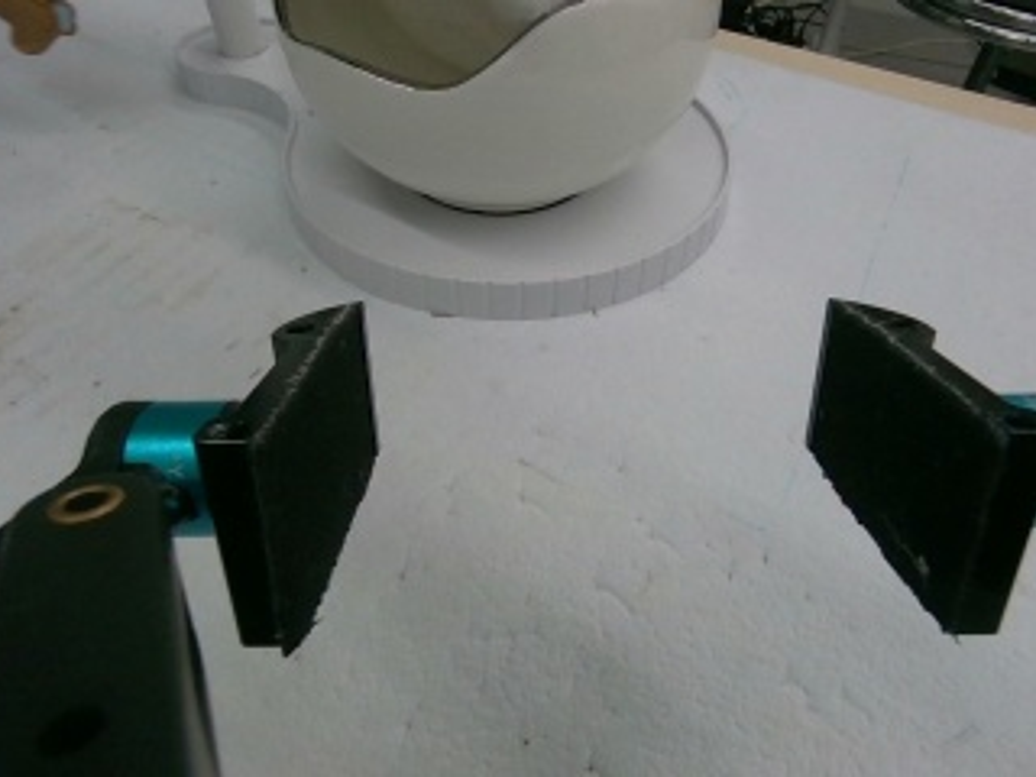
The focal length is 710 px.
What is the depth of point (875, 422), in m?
0.094
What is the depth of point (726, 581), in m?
0.166
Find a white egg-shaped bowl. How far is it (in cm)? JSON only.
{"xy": [500, 98], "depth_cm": 17.6}
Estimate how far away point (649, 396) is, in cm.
20.3
